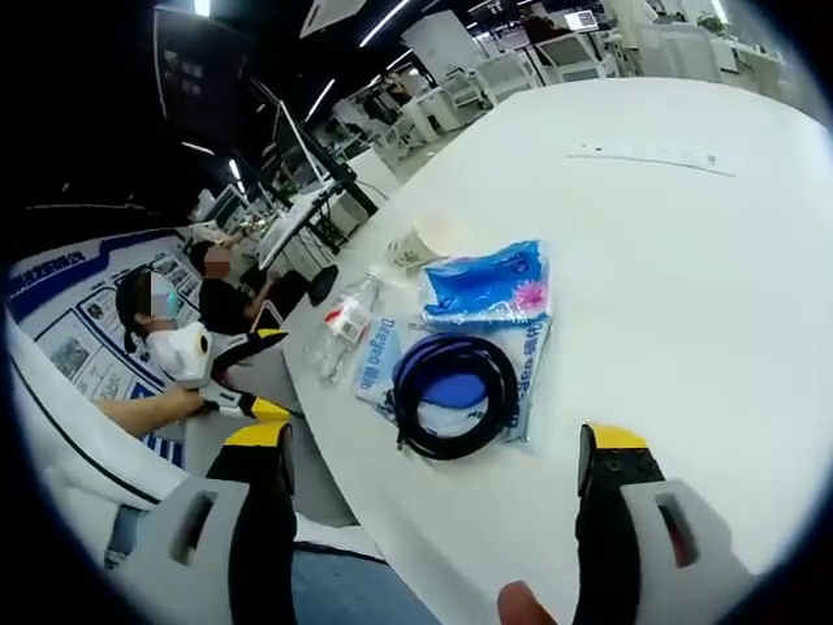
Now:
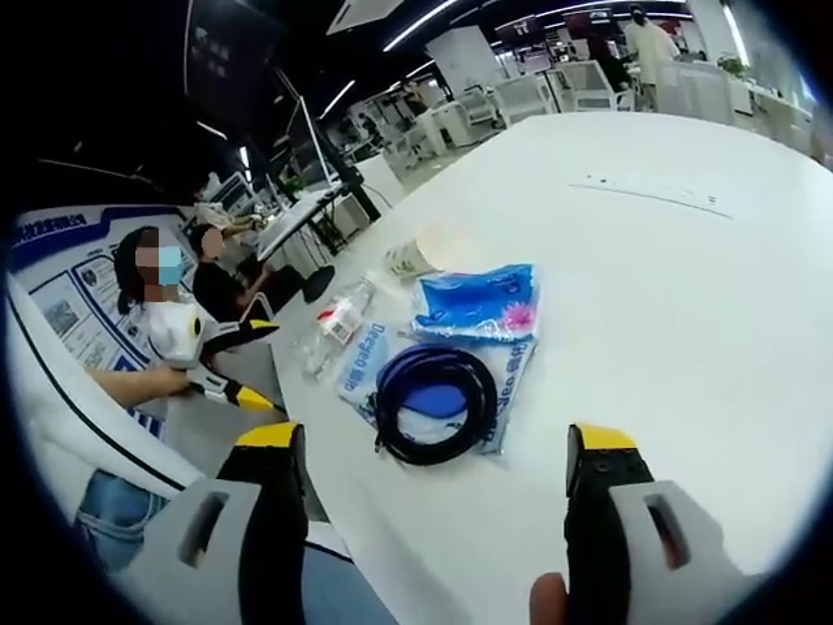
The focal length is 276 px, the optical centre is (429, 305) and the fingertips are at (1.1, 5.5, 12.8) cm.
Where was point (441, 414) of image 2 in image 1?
[461, 405]
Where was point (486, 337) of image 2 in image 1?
[499, 321]
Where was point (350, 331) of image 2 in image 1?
[360, 329]
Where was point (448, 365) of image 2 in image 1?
[463, 353]
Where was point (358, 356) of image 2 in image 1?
[371, 353]
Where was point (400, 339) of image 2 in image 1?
[411, 331]
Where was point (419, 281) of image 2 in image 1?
[424, 270]
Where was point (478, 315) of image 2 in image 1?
[488, 298]
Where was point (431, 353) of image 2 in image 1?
[445, 343]
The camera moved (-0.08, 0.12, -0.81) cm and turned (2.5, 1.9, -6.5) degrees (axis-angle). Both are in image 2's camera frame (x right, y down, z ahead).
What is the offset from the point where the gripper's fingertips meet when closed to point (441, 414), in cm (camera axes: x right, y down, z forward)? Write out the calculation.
In image 1: (461, 405)
Lens distortion: small
Without the rotation = (461, 405) rotated by (-2.5, -1.9, 6.5) degrees = (440, 421)
Parallax in y = 421 − 414 = 7 px, too small to triangulate
Depth ≈ 22.5 cm
Right of the camera ≈ 1.0 cm
Down from the camera ≈ 9.5 cm
From the fingertips = (right, down, depth) − fingertips = (1.0, 9.5, 22.5) − (1.1, 5.5, 12.8) = (-0.1, 4.0, 9.7) cm
Is that point where the fingertips would close? no
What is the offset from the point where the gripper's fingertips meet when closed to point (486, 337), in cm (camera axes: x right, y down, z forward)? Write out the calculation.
In image 1: (499, 321)
Lens distortion: small
Without the rotation = (499, 321) rotated by (-2.5, -1.9, 6.5) degrees = (487, 340)
Parallax in y = 340 − 337 = 3 px, too small to triangulate
Depth ≈ 24.9 cm
Right of the camera = (x − centre x) × depth ÷ focal length = (486 − 429) × 24.9 ÷ 276 = 5.1 cm
Down from the camera = (y − centre y) × depth ÷ focal length = (337 − 305) × 24.9 ÷ 276 = 2.9 cm
From the fingertips = (right, down, depth) − fingertips = (5.1, 2.9, 24.9) − (1.1, 5.5, 12.8) = (4.0, -2.6, 12.1) cm
Is that point where the fingertips would close? no
